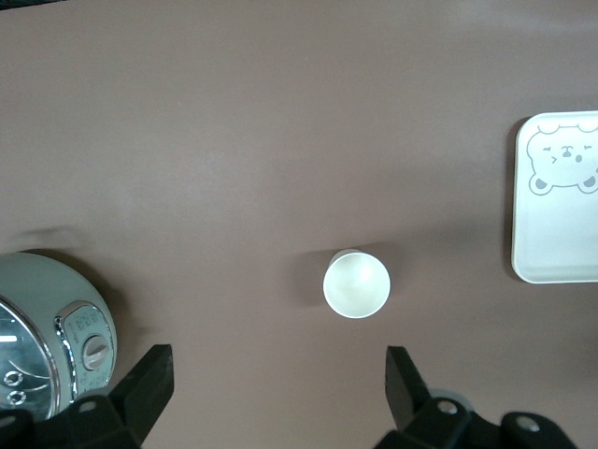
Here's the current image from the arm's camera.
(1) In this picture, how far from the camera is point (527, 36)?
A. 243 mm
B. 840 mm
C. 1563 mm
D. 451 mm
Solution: D. 451 mm
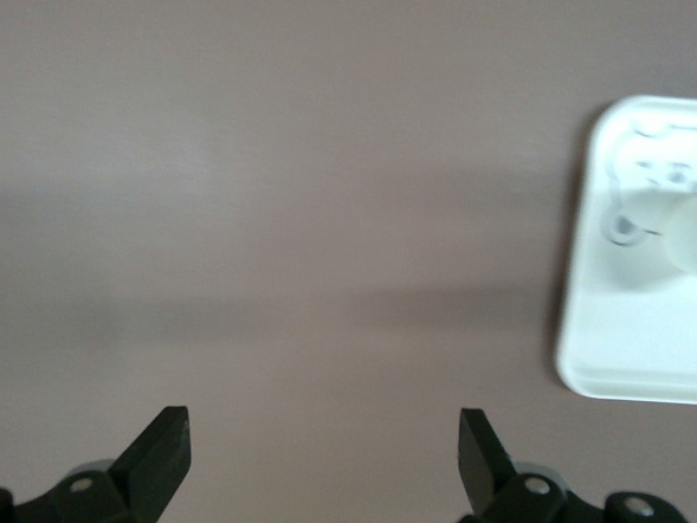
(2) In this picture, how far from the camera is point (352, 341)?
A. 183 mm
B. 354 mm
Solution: B. 354 mm
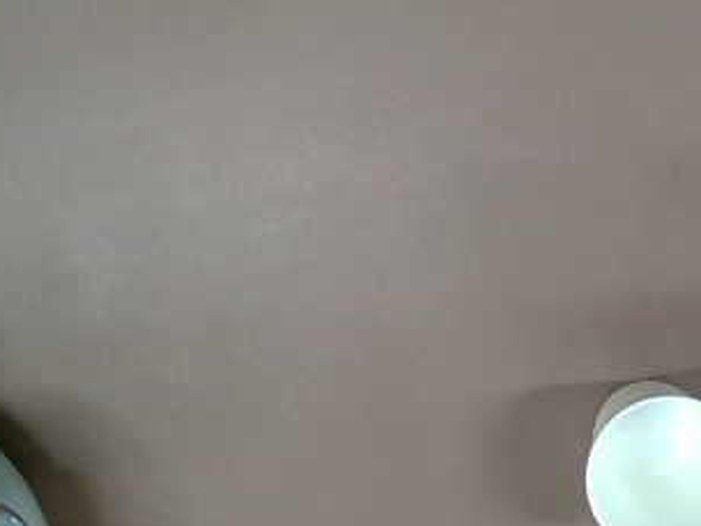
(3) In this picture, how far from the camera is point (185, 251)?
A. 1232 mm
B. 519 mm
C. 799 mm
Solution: B. 519 mm
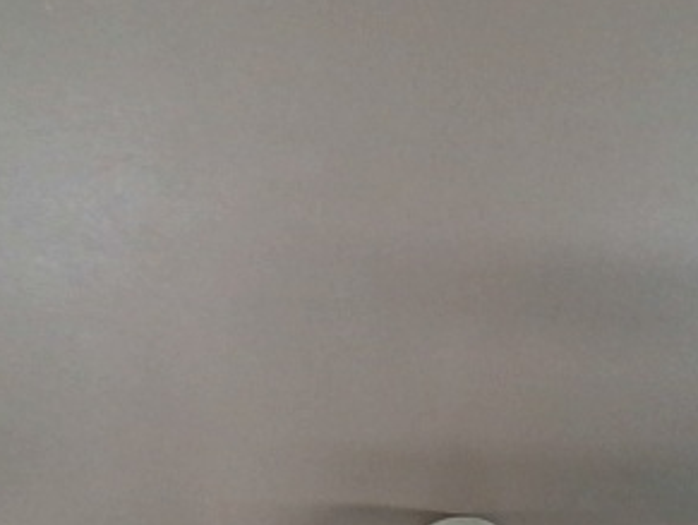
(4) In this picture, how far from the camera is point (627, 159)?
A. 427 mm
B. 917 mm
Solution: A. 427 mm
